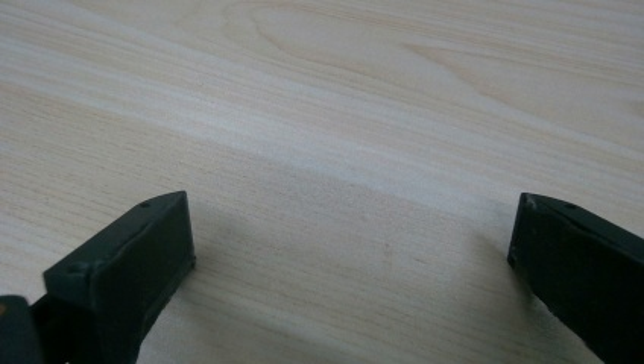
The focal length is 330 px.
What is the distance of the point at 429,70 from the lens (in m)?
0.13

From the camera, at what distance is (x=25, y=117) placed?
121 millimetres

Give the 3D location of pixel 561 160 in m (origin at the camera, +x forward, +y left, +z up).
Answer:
(0.112, -0.082, 0.007)

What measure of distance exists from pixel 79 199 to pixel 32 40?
8.7cm

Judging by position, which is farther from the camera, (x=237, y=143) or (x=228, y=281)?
(x=237, y=143)

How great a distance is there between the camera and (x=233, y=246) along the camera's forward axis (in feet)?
0.32

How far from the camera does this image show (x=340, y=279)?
94 millimetres

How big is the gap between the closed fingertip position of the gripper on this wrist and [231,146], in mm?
44

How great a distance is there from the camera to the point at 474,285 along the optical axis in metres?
0.09

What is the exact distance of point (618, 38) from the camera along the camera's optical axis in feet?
0.46

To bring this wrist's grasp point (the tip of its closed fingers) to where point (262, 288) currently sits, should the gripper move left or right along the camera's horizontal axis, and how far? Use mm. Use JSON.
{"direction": "left", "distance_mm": 26}

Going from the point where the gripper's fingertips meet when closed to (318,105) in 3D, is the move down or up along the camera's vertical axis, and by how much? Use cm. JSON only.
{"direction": "up", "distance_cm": 3.5}

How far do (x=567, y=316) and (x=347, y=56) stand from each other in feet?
0.36

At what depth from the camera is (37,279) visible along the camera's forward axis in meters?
0.09

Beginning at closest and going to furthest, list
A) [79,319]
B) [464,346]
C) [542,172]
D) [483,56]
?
[79,319] < [464,346] < [542,172] < [483,56]

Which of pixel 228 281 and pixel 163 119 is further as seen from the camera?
pixel 163 119

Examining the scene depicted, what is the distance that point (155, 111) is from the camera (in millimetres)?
122

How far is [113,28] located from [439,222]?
0.16 meters

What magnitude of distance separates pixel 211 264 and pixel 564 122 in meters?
0.13

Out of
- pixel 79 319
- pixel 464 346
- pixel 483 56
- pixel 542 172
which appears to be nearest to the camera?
pixel 79 319

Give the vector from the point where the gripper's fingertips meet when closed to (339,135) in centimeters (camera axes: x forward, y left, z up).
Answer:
(0.4, 0.3, 2.3)

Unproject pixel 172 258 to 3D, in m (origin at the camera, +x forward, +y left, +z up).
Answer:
(0.073, 0.033, -0.017)

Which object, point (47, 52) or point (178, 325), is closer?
point (178, 325)

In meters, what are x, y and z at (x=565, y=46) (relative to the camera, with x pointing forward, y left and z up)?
(0.137, -0.102, 0.057)

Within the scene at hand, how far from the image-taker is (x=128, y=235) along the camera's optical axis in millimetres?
61

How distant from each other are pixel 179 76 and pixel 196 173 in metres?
0.05

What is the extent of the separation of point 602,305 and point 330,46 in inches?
4.74
